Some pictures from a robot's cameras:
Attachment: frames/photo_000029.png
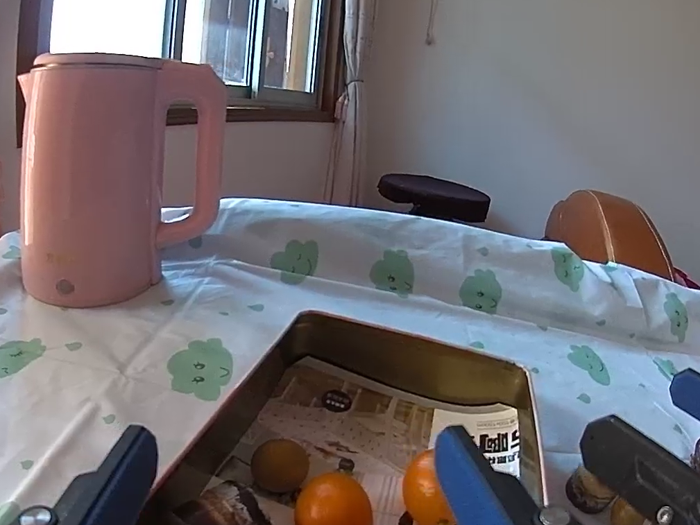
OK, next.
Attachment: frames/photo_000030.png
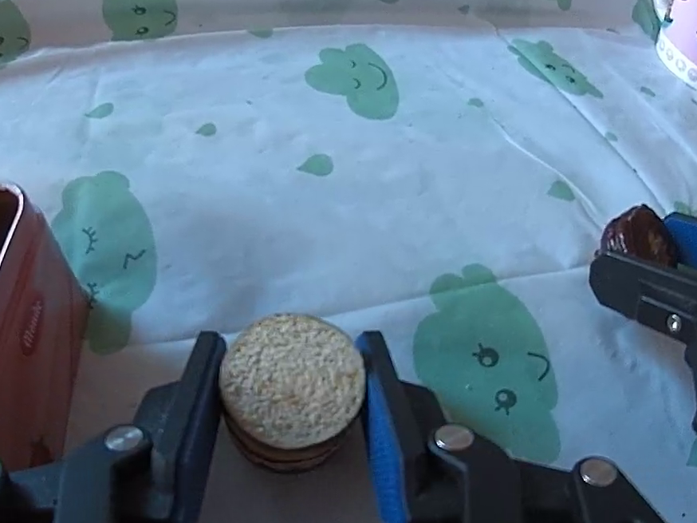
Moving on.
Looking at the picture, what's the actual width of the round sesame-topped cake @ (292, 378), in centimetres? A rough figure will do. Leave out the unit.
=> 3
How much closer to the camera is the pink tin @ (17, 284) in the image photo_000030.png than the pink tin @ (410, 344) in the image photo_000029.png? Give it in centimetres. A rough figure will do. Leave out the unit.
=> 15
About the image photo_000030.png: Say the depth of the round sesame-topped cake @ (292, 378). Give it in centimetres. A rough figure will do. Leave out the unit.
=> 10
